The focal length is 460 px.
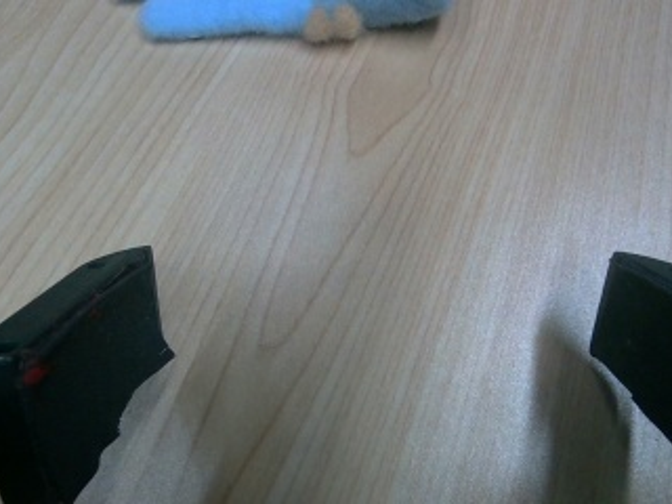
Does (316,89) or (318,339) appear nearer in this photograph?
(318,339)

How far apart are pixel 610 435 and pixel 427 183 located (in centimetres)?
7.1

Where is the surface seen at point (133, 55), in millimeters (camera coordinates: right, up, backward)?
(-70, 67, -155)

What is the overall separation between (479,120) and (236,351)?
92 millimetres

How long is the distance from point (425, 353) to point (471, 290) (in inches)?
0.75

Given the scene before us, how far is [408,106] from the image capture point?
0.443ft

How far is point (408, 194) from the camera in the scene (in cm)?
12.1

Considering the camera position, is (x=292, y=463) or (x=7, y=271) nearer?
(x=292, y=463)

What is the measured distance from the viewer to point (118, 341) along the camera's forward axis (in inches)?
3.02

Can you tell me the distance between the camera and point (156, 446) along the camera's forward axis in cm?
9.8

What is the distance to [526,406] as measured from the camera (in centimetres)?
9.6

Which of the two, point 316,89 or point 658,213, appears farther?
point 316,89

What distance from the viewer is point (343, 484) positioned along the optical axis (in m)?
0.092

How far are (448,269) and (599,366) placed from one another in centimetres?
3.8

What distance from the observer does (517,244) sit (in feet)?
0.368

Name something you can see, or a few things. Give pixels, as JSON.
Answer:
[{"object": "blue glove", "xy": [286, 15]}]

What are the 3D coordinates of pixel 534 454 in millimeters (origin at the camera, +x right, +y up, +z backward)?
(40, -41, -91)

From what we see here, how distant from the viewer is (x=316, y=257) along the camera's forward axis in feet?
0.377
